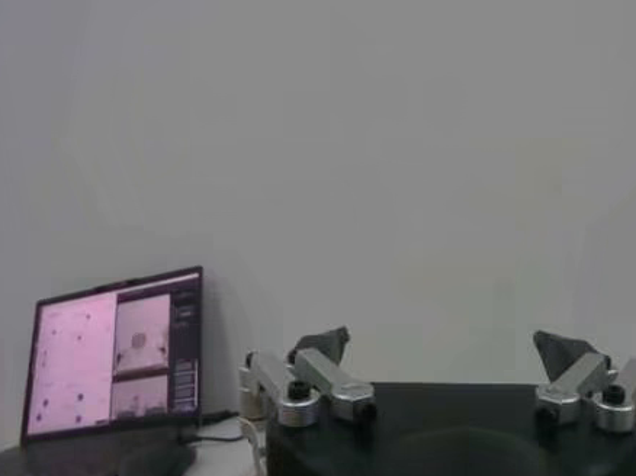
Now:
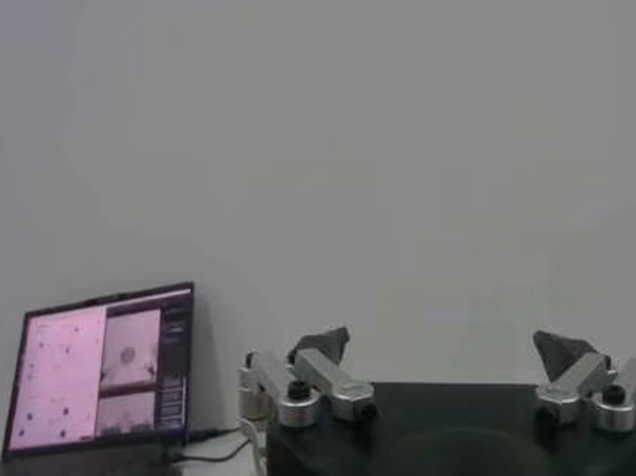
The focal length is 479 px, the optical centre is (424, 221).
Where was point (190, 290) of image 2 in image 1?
[199, 275]
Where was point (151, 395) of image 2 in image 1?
[164, 379]
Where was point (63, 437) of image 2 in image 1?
[78, 422]
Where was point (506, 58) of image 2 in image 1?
[511, 31]
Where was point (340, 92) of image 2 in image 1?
[343, 70]
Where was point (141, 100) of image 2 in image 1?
[143, 86]
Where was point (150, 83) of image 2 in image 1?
[151, 68]
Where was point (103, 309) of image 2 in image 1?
[114, 296]
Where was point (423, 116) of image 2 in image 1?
[427, 93]
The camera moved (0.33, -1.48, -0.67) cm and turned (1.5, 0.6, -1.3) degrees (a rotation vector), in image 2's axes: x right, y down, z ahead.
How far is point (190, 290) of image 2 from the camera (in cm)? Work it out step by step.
In image 1: (199, 275)
Lens distortion: small
With the camera's turn undone = (199, 275) rotated by (-1.5, -0.6, 1.3) degrees = (191, 283)
Shift in y = 283 − 290 = -7 px, too small to triangulate
Estimated depth ≈ 81.0 cm
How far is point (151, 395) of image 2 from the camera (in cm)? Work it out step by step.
In image 1: (164, 379)
Lens distortion: small
With the camera's turn undone = (164, 379) rotated by (-1.5, -0.6, 1.3) degrees = (151, 388)
Shift in y = 388 − 395 = -7 px, too small to triangulate
Estimated depth ≈ 77.4 cm
